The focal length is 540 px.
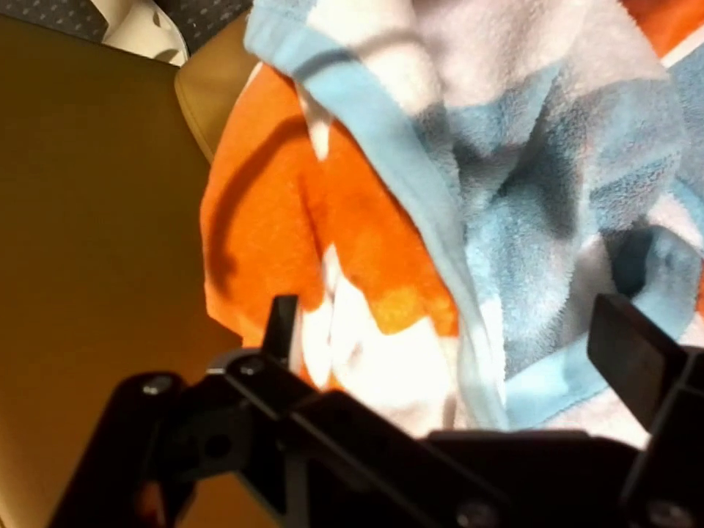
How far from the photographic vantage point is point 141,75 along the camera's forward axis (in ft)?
1.31

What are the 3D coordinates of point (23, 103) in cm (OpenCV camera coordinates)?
(-17.2, -8.4, 28.1)

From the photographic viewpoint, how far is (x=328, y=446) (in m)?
0.09

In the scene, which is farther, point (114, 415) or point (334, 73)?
point (334, 73)

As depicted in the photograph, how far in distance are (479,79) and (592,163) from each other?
6.2 cm

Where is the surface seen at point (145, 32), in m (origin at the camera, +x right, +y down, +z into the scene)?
(-0.320, -0.358, 0.832)

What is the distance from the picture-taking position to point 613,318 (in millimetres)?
149

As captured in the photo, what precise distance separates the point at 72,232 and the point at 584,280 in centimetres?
25.1

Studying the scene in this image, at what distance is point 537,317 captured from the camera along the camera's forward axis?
0.24 metres

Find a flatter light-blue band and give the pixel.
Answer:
[422,212]

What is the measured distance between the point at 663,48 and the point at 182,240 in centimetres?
29.8

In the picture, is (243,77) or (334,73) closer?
(334,73)

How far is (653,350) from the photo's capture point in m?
0.13

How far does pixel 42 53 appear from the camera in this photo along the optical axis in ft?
1.02

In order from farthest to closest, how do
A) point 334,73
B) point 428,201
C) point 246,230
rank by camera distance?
point 246,230
point 334,73
point 428,201

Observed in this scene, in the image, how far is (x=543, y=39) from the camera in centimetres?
23.3

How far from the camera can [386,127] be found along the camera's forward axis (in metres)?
0.21
